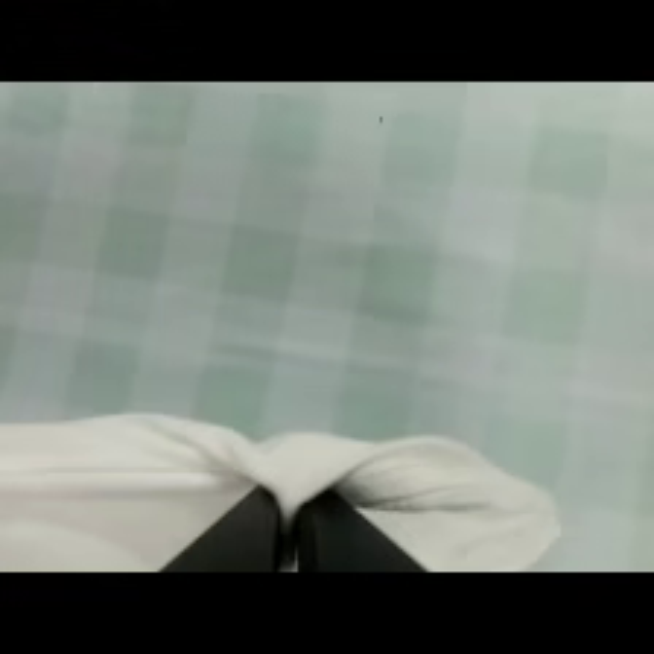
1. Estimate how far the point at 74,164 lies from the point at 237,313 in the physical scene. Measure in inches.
around 5.6 inches
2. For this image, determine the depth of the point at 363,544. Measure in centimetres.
around 14.4 centimetres
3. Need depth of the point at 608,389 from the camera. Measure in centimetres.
around 34.6 centimetres
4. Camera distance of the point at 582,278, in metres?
around 0.356 metres
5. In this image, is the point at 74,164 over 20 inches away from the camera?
no
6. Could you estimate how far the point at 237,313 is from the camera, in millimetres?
around 383 millimetres
